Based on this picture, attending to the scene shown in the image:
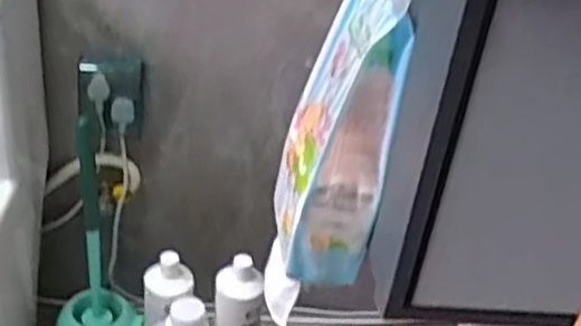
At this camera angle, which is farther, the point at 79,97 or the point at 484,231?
the point at 79,97

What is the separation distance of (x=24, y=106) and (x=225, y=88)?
0.318m

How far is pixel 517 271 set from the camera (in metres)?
0.812

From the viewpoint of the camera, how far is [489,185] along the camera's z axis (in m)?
0.756

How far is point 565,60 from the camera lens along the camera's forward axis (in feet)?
2.298

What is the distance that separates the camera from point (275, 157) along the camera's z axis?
1223mm

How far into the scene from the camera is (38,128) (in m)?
1.145

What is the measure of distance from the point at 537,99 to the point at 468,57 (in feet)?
0.299

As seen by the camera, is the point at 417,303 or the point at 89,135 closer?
the point at 417,303

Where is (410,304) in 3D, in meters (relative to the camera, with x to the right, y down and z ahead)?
(0.125, 0.149, 0.828)

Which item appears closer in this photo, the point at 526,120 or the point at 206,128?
the point at 526,120

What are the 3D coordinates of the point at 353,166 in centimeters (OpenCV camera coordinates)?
(6.9, 0.4, 86.4)

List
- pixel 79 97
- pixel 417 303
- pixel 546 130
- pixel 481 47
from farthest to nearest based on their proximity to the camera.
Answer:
pixel 79 97, pixel 417 303, pixel 546 130, pixel 481 47

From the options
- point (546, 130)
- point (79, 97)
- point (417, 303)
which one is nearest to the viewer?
point (546, 130)

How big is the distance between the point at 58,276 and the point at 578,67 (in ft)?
3.180

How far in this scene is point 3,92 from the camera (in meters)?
1.040

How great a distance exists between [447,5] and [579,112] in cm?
15.6

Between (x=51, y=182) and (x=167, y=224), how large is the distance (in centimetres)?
21.1

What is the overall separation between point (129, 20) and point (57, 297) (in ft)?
1.888

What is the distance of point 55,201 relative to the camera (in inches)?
48.92

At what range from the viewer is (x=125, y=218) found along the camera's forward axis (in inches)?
50.48

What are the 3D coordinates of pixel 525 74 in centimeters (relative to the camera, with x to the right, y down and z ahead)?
(20.6, -7.9, 69.7)

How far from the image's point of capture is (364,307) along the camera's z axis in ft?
4.641
